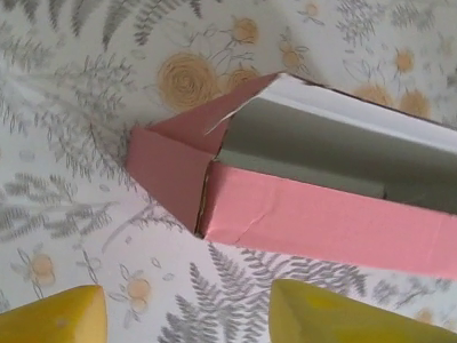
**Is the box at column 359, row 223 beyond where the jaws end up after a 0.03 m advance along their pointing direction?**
Yep.

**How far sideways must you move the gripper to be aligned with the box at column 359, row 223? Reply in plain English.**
0.06 m to the right to line up with the box at column 359, row 223.

